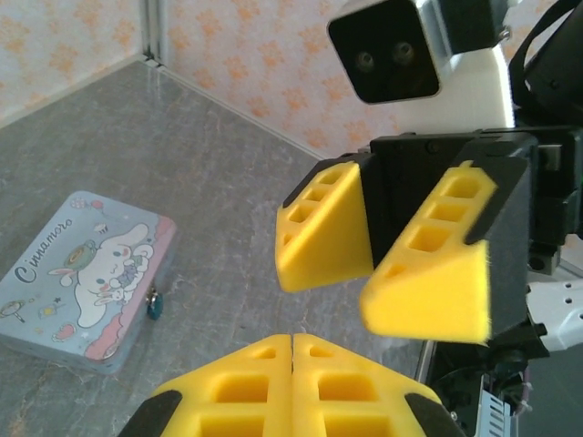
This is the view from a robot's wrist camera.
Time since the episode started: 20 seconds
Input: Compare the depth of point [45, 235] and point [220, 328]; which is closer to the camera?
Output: point [45, 235]
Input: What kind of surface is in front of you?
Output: A grey, marble-patterned surface
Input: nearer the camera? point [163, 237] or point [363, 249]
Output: point [363, 249]
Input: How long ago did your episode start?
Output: It started 20 seconds ago.
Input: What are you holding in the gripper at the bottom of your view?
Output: Nothing that I can see
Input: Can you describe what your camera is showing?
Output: I see a pastel cartoon-print box with a small blue-green lock on its side, along with yellow gripper fingers and another robot gripper, in front of patterned walls.
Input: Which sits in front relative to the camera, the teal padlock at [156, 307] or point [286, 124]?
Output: the teal padlock at [156, 307]
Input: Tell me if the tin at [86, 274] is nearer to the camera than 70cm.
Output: yes
